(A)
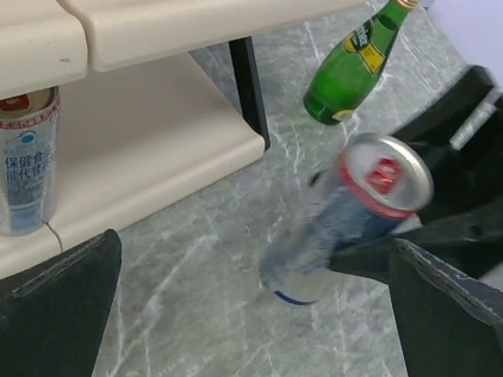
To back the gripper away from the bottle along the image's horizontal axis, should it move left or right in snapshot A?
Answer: Left.
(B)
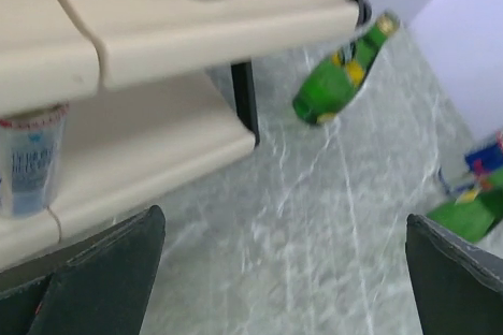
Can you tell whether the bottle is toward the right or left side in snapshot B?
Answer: Right.
